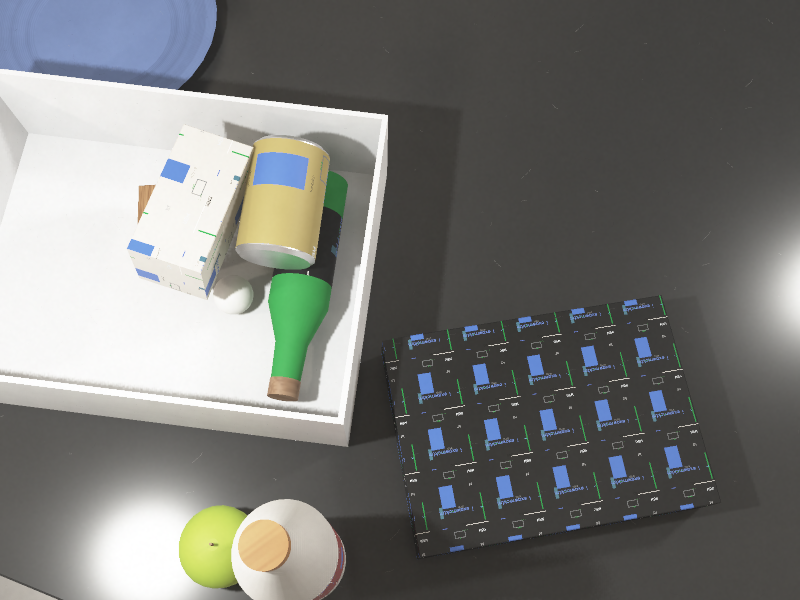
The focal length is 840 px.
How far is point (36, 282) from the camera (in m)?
0.866
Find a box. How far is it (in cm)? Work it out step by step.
Position in the image: (192, 213)
Edges: (162, 285), (223, 137)
Size in the image = √((223 - 162)² + (285 - 137)²) = 160 px
Physical size ≈ 14.7 cm
Distance = focal length × physical size / size in the image = 840 × 14.7 / 160 = 77.2 cm
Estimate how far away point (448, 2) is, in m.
0.993
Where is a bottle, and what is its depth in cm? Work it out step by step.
Position in the image: (304, 298)
Edges: (272, 280), (330, 289)
Size in the image = √((330 - 272)² + (289 - 280)²) = 59 px
Physical size ≈ 5.7 cm
Distance = focal length × physical size / size in the image = 840 × 5.7 / 59 = 81.2 cm
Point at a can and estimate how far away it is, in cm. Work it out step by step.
Position in the image: (283, 203)
Edges: (273, 267), (294, 136)
Size in the image = √((294 - 273)² + (267 - 136)²) = 133 px
Physical size ≈ 12.3 cm
Distance = focal length × physical size / size in the image = 840 × 12.3 / 133 = 77.7 cm
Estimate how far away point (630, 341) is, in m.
0.807
